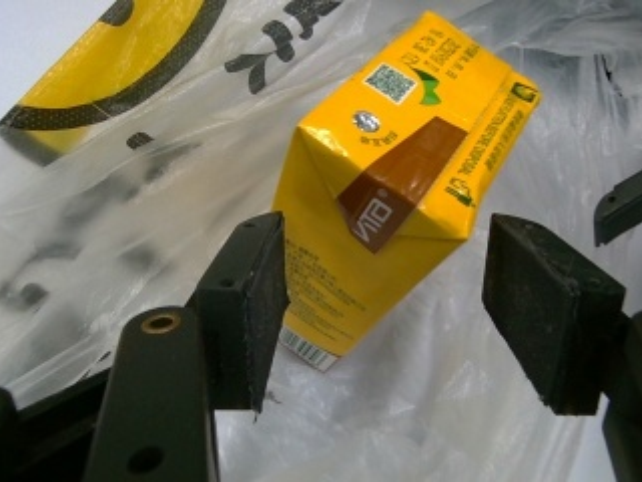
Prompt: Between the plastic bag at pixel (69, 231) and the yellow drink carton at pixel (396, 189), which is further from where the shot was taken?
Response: plastic bag

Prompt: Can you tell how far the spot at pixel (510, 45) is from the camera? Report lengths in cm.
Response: 20

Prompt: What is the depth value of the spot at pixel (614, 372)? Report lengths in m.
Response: 0.07

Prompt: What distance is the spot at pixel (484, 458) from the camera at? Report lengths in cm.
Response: 17

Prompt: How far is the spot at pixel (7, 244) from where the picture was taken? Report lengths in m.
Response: 0.13

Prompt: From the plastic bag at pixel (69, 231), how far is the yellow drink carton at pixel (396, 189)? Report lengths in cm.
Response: 10

